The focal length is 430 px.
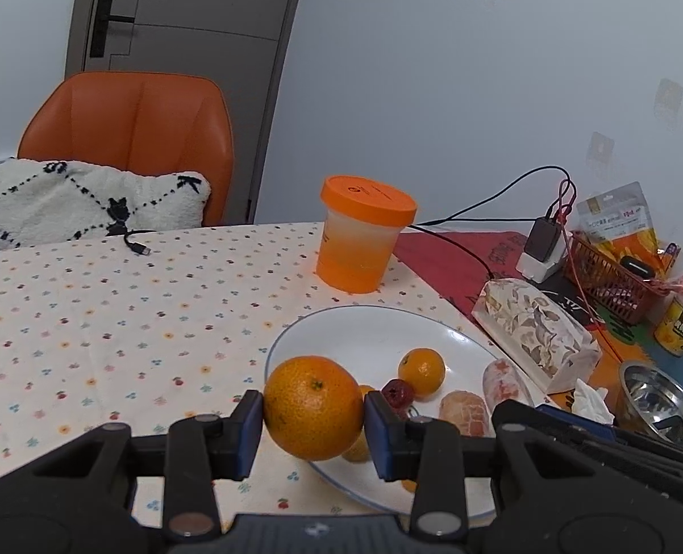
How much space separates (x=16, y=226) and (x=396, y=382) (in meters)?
0.735

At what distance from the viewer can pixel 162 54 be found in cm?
135.5

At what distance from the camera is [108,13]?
113.9 centimetres

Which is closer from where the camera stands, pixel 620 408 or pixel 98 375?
pixel 98 375

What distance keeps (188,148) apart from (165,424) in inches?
27.67

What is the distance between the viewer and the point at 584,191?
2.590 feet

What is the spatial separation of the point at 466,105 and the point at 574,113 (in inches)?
12.07

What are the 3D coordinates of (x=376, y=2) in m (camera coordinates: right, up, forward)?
(0.129, 0.914, 1.188)

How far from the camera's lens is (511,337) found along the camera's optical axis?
428 mm

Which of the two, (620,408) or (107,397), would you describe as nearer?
(107,397)

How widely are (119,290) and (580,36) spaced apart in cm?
99.1

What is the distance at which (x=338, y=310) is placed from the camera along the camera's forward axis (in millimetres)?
355

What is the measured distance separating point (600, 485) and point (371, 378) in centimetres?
28.1

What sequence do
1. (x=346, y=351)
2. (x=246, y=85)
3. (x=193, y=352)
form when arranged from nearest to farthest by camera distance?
(x=193, y=352) → (x=346, y=351) → (x=246, y=85)

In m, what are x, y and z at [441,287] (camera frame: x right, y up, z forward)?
(0.129, -0.013, 0.538)

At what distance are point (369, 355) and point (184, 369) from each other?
152mm

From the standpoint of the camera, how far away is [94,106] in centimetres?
74.4

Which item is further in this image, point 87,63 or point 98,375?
point 87,63

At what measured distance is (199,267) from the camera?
43.6cm

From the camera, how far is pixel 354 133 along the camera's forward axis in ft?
4.494

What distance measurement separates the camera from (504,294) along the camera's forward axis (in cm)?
44.8

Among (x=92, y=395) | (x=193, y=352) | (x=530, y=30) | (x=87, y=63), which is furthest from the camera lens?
(x=87, y=63)

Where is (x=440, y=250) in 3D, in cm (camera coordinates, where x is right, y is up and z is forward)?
(15.5, 4.3, 64.9)
